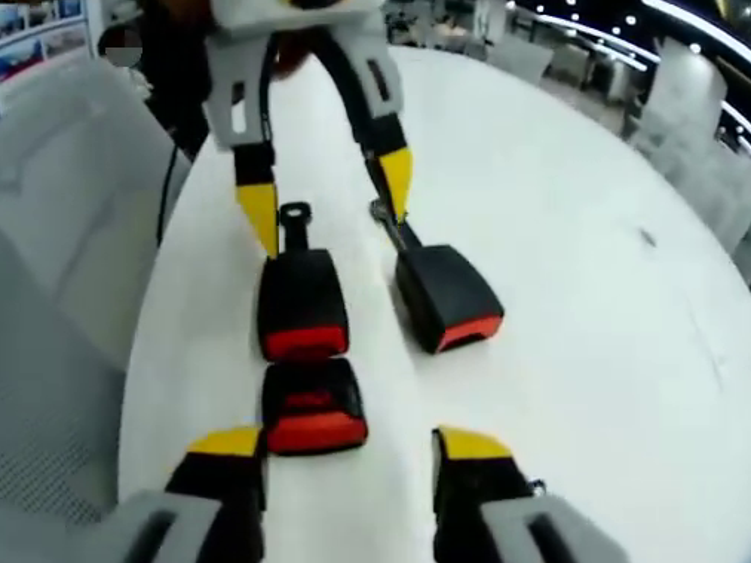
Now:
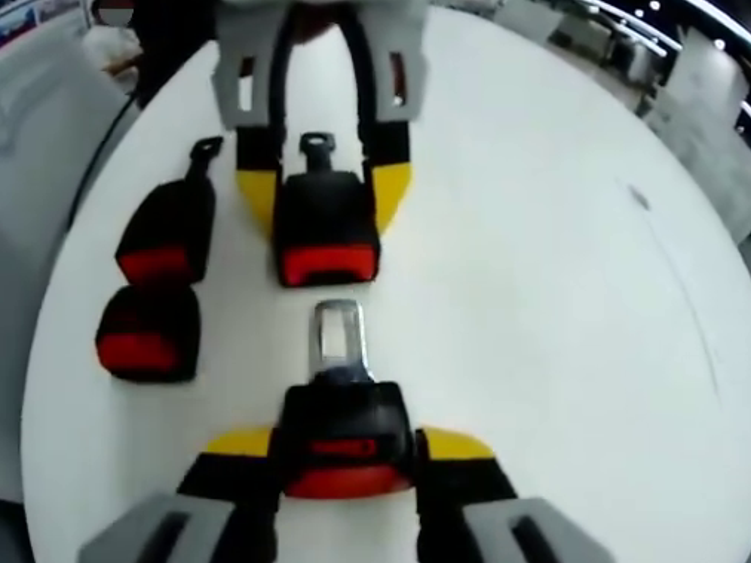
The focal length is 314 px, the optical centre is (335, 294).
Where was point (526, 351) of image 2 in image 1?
[592, 383]
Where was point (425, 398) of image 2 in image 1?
[539, 429]
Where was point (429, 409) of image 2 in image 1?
[543, 436]
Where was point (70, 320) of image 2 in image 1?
[178, 396]
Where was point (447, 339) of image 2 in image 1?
[544, 383]
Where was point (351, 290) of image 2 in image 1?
[473, 353]
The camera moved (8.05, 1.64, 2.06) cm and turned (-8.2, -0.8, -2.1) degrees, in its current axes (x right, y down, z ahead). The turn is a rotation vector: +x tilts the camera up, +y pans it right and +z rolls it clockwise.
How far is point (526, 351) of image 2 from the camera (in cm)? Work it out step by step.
In image 1: (592, 383)
Lens distortion: too large to triangulate
Depth ≈ 14.6 cm
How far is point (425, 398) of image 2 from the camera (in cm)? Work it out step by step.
In image 1: (539, 429)
Lens distortion: too large to triangulate
Depth ≈ 13.5 cm
